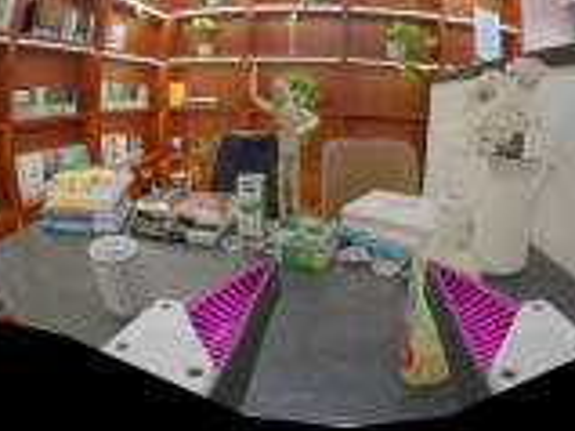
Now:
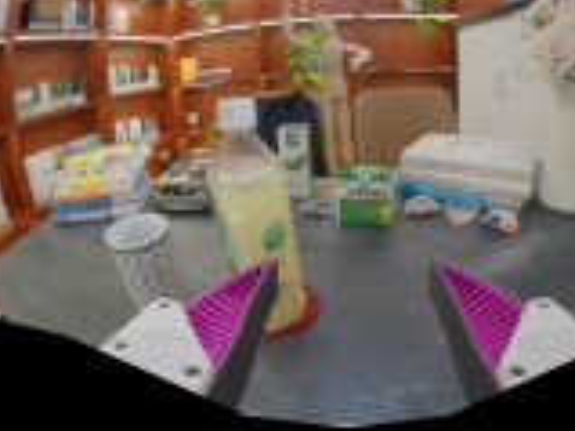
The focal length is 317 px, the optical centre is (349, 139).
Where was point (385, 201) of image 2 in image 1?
[316, 250]
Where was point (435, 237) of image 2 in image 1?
[358, 284]
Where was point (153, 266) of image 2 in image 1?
[123, 277]
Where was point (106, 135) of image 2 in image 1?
[93, 148]
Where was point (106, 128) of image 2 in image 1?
[94, 141]
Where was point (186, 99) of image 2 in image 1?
[172, 123]
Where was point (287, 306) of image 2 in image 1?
hidden
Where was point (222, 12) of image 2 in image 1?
[214, 42]
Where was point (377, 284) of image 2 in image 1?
[297, 317]
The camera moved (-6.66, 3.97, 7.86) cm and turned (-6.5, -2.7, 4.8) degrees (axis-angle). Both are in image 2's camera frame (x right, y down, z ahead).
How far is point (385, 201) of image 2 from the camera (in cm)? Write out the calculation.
Match in image 1: (316, 250)
Lens distortion: small
With the camera's turn undone = (316, 250) rotated by (6.5, 2.7, -4.8) degrees = (339, 212)
Disparity in x = 339 - 385 = -46 px
Pixels from centre = 339 - 349 = -10 px
Depth = (focal length * move right - pixels from centre * move ahead) / disparity = (317 * (-6.66) - (-10) * 7.86) / (-46) = (-2111.22 - (-78.6)) / (-46) = -2032.62 / (-46) = 44.2 cm
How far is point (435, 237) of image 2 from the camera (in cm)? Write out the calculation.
Match in image 1: (358, 284)
Lens distortion: too large to triangulate
Depth by eye: about 42.3 cm
